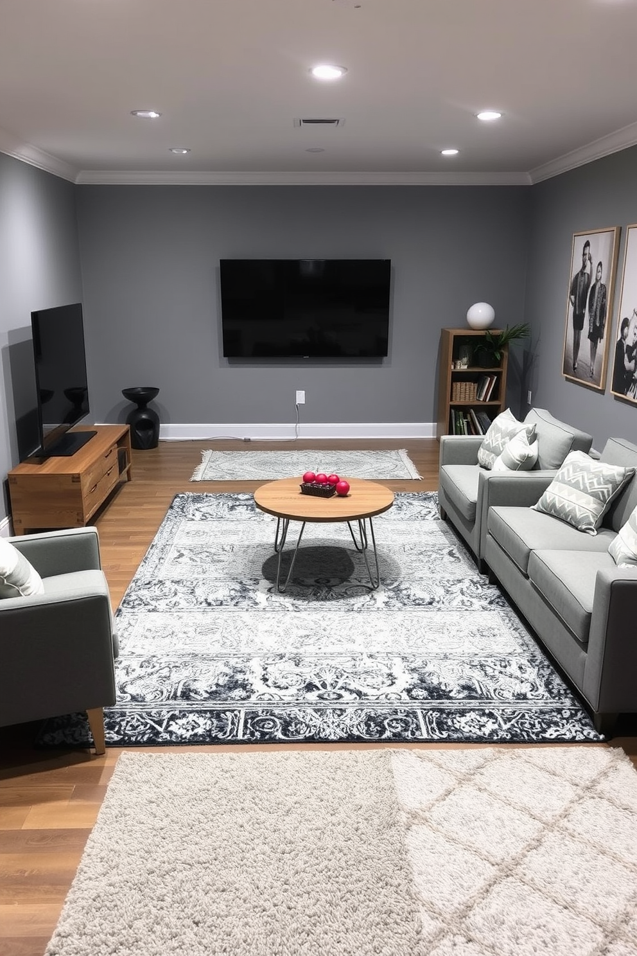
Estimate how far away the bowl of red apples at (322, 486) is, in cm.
411.3
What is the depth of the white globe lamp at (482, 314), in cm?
695.3
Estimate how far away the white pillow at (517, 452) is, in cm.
429.7
